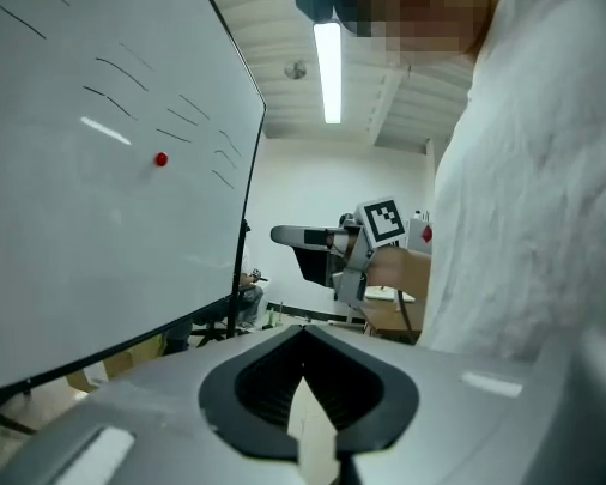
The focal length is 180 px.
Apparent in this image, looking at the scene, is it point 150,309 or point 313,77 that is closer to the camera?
point 150,309

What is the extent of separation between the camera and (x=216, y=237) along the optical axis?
0.559 metres

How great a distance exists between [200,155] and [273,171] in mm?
2764

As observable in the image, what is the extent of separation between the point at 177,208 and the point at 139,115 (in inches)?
8.97

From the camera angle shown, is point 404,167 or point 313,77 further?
point 404,167

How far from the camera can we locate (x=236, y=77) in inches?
17.63

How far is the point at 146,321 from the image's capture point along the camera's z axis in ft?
1.043

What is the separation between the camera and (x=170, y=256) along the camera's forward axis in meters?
0.381

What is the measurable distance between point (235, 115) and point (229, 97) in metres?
0.067

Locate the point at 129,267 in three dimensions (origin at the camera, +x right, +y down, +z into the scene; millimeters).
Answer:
(-345, 56, 274)

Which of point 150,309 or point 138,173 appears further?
point 150,309

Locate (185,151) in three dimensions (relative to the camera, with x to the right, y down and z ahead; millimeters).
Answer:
(-288, -221, 359)

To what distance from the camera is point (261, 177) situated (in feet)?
9.847

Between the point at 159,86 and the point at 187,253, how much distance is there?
409mm

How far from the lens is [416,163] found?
9.023 feet

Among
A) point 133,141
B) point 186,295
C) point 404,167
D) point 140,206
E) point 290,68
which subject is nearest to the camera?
point 133,141

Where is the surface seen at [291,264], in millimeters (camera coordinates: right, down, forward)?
(-184, 355, 2939)

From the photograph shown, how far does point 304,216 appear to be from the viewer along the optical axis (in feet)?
9.672

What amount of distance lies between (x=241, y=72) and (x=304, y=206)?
249.8 centimetres

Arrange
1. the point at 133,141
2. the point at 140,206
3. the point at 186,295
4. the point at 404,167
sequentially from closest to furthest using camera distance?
the point at 133,141 → the point at 140,206 → the point at 186,295 → the point at 404,167

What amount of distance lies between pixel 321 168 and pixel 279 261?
1736mm

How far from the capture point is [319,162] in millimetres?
2919

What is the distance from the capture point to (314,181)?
115.23 inches
